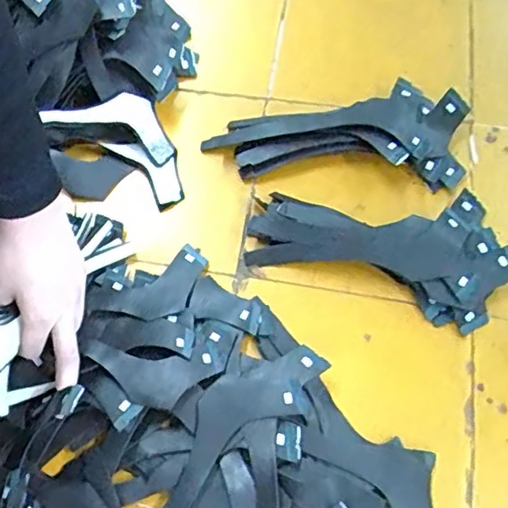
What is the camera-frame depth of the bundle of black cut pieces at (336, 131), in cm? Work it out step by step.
Opposite edges: (200, 149), (462, 166)
Actual size parallel to the image plane ~ 25.4 cm
Size in the image = sqrt((462 - 200)**2 + (166 - 149)**2) = 263 px
Focal length ~ 590 px
Depth = focal length * actual size / size in the image = 590 * 25.4 / 263 = 57.0 cm
